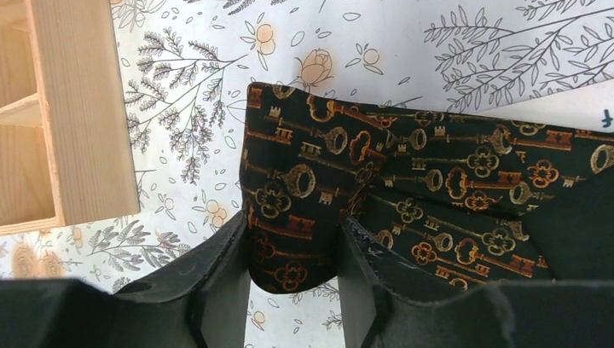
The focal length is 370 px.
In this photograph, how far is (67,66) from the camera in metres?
0.221

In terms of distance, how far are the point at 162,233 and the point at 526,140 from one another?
0.715 ft

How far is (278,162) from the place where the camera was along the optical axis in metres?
0.117

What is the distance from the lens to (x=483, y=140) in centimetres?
15.1

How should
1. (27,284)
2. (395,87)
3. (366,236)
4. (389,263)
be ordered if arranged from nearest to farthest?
(27,284)
(389,263)
(366,236)
(395,87)

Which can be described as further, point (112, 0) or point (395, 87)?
point (112, 0)

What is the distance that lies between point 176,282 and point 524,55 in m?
0.157

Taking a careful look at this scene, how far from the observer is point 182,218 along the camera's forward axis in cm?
23.9

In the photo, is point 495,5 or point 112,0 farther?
point 112,0

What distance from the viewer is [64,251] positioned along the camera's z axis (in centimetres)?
29.7

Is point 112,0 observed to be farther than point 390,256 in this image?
Yes

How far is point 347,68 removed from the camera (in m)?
0.185

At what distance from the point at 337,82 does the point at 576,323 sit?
0.167 metres

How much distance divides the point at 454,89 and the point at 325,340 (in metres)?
0.144

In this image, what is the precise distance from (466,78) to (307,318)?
0.147 m

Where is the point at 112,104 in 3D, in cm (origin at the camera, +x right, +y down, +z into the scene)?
(-13.3, -4.8, 24.8)

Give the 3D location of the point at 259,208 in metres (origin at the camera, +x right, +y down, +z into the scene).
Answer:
(-0.016, 0.011, 0.121)

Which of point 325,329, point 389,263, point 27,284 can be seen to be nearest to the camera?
point 27,284

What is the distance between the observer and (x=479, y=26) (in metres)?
0.158

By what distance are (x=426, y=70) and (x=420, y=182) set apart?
52 millimetres

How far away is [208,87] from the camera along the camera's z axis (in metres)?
0.223

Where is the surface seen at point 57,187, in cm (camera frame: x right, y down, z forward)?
(-14.4, 0.8, 20.7)

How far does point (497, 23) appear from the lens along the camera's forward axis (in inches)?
6.11
